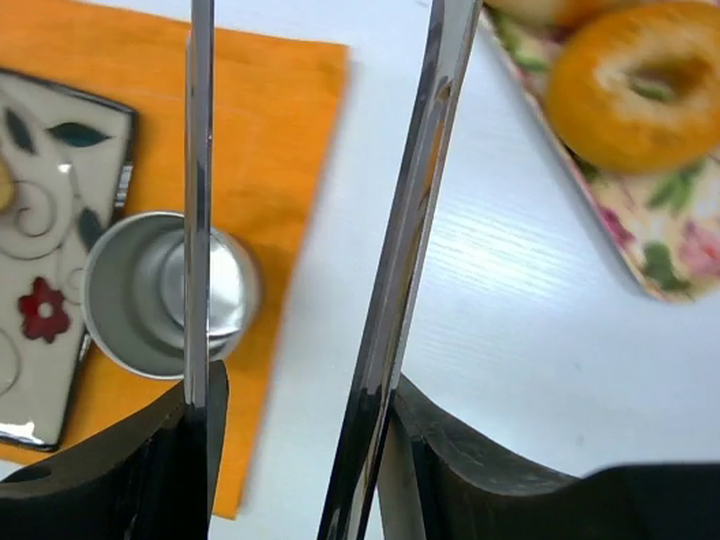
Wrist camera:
(1) Find a doughnut. Give the pixel, then the depth in m.
Solution: (648, 79), 0.260 m
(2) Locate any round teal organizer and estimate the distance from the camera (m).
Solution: I'd need a view that shows the round teal organizer, and this one doesn't.
